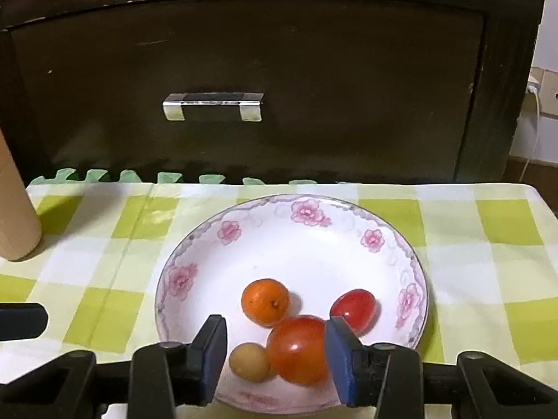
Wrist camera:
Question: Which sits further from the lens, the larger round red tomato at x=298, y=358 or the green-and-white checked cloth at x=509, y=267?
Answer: green-and-white checked cloth

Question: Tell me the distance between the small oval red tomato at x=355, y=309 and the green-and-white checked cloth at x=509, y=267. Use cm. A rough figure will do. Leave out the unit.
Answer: 14

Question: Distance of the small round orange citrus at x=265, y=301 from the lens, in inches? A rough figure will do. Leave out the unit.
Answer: 10

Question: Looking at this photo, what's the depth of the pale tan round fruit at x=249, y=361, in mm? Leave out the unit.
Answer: 235

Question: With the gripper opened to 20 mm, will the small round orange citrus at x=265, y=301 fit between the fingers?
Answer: no

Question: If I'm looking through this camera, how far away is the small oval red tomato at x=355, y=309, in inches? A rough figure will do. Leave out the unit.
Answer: 10

